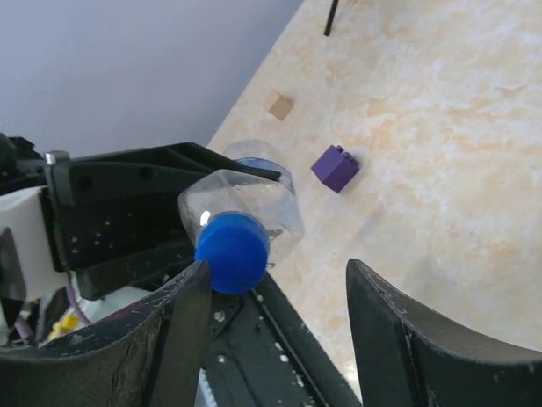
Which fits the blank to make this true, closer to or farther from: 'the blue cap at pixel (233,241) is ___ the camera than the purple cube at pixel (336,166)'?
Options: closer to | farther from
closer to
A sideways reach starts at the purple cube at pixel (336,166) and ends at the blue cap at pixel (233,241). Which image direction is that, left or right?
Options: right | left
left
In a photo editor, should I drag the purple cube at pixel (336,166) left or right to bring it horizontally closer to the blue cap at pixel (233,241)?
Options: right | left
left
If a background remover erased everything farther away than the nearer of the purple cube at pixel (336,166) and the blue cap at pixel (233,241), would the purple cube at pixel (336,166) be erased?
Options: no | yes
yes
